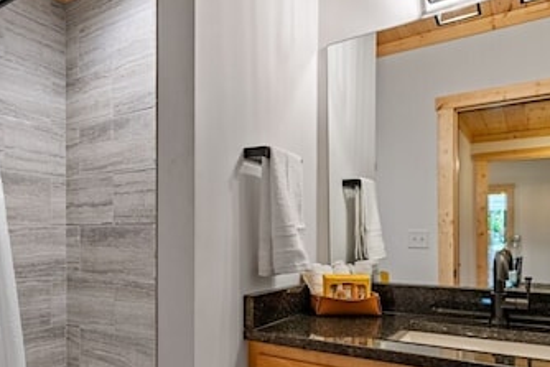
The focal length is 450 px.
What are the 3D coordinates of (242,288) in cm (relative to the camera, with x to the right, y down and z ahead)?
(-10, 30, 127)

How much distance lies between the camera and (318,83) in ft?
5.95

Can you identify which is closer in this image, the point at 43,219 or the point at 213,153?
the point at 213,153

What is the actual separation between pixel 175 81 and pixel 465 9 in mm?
1021

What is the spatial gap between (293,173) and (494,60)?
745 millimetres

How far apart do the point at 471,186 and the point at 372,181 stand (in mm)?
304

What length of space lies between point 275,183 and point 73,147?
1.63 metres

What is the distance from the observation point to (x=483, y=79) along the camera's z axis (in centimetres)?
168

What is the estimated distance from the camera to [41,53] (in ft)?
7.99

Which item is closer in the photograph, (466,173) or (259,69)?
(259,69)

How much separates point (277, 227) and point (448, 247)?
66 centimetres

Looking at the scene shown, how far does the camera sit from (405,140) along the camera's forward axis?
1.74m

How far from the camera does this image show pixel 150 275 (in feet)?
7.01

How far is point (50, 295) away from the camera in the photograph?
2307mm

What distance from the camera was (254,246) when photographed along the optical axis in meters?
1.34

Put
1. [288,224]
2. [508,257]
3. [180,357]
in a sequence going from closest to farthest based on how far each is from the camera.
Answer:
[180,357] < [288,224] < [508,257]

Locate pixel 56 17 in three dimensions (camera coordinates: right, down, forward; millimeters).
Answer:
(-1260, -953, 2557)

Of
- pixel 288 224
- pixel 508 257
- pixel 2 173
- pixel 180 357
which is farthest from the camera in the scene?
pixel 2 173

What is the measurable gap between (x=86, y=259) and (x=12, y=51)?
116cm

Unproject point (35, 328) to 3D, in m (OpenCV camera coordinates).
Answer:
(-1.29, 0.78, 2.19)

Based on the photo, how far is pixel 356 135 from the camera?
1.80 m

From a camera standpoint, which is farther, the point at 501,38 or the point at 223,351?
the point at 501,38

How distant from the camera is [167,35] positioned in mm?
1202
